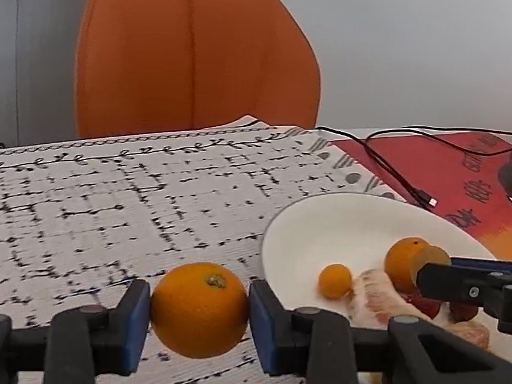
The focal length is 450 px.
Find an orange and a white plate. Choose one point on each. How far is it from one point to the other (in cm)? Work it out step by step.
Orange: pixel (198, 313), depth: about 13.8 cm
White plate: pixel (351, 229), depth: about 34.2 cm
Difference in the image plane: about 12.0 cm
Depth difference = 34.2 - 13.8 = 20.4 cm
Straight-line distance = sqrt(difference in the image plane^2 + depth difference^2) = sqrt(12.0^2 + 20.4^2) = 23.7 cm
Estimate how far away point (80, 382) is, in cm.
7.0
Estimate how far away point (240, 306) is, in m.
0.14
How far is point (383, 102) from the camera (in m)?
1.03
